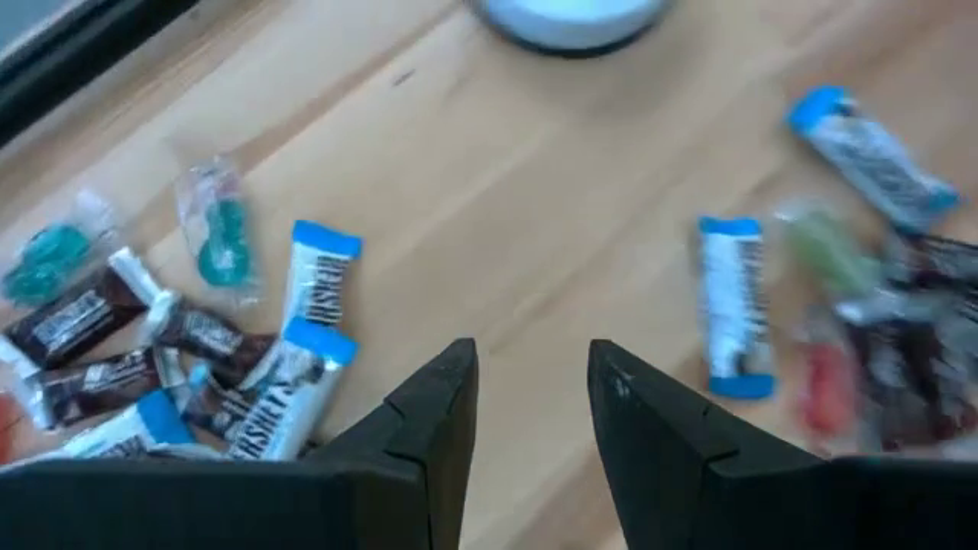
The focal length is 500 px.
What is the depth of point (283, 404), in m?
0.24
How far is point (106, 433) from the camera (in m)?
0.24
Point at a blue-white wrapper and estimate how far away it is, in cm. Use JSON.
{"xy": [908, 193], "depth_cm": 25.5}
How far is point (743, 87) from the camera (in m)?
0.27
